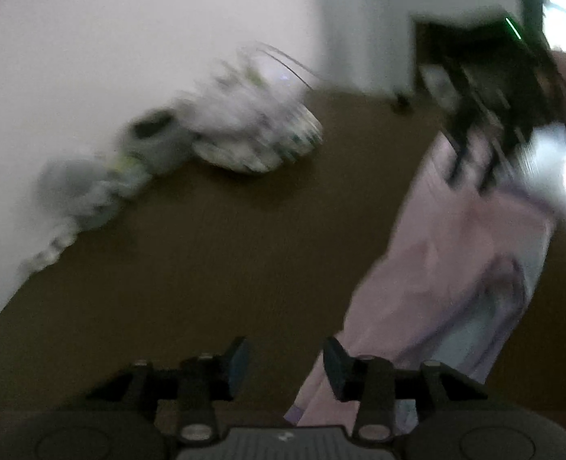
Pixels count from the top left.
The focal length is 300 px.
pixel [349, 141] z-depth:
44.4 centimeters
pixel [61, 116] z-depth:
35.9 centimeters
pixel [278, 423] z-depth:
17.9 centimeters
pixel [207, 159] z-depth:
43.5 centimeters
